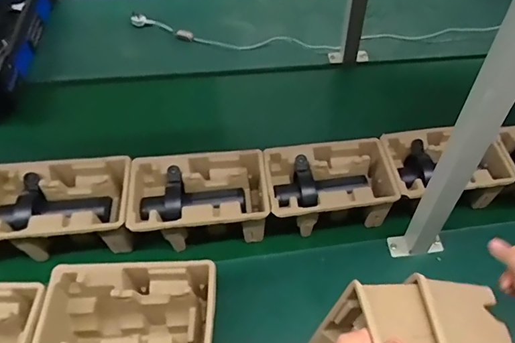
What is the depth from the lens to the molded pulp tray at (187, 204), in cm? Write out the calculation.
Edges: (127, 202), (269, 202)
Real span across the view ~ 25.4 cm
Span in pixels = 269 - 127 = 142 px
Focal length ~ 450 px
Depth = focal length * real span / span in pixels = 450 * 25.4 / 142 = 80.5 cm
